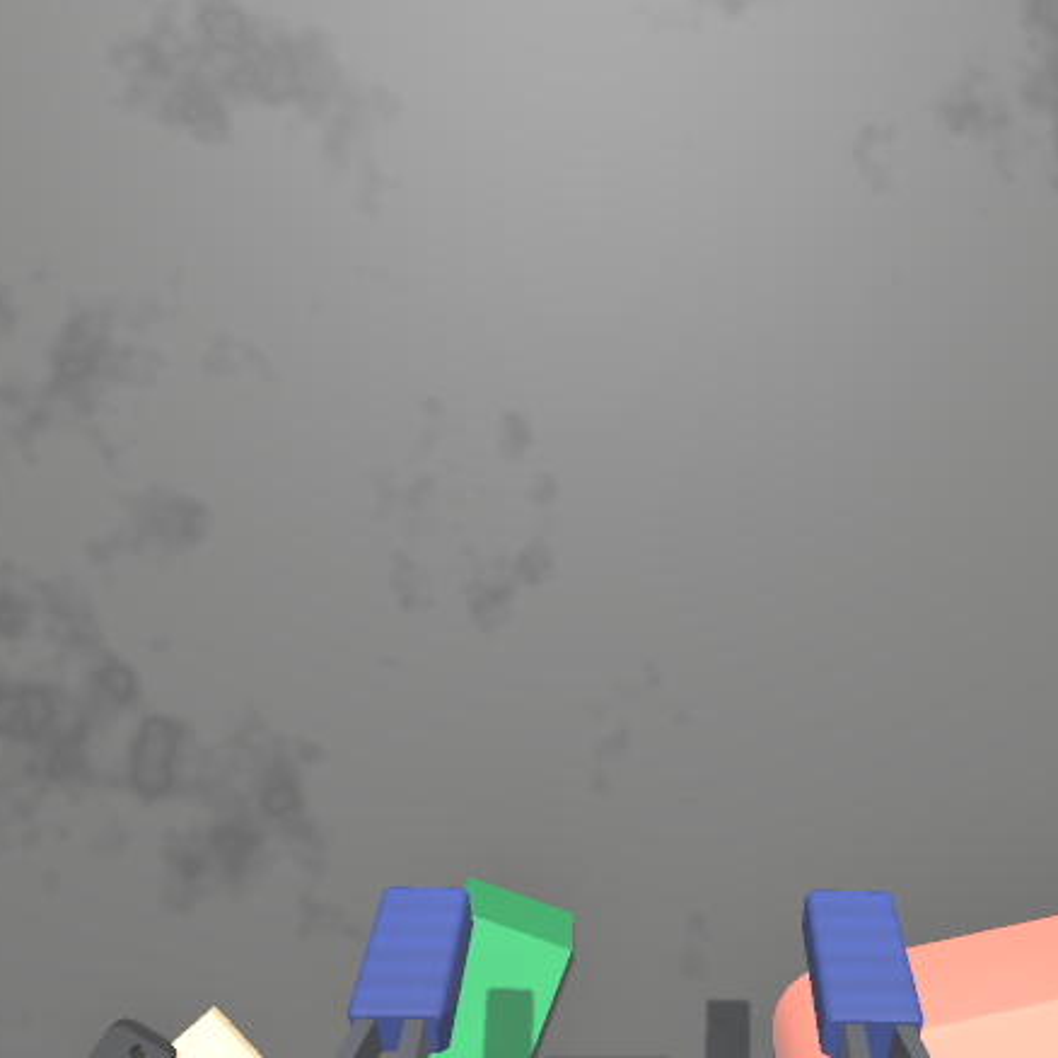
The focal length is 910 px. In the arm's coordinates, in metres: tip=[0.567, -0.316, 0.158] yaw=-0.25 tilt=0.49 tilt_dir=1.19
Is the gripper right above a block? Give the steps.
Block: pixel (508, 974)
Spot straight below the gripper: (613, 665)
Error right in the picture ≈ -0.025 m
Error up in the picture ≈ -0.070 m
Picture right, in the arm's axes = (cos(yaw), sin(yaw)) = (cos(-0.25), sin(-0.25)) = (0.969, -0.247)
Picture up, in the arm's axes = (-sin(yaw), cos(yaw)) = (0.247, 0.969)
Move = error right × picture right + error up × picture up = -0.025 × (0.969, -0.247) + (-0.070) × (0.247, 0.969) = (-0.042, -0.062) m
New position = tip + move = (0.567, -0.316) + (-0.042, -0.062) = (0.525, -0.378) m
Length of the move = √((-0.042)² + (-0.062)²) = 0.075 m
Lined up (within 0.02 m)? 0.075 ≥ 0.02, so no
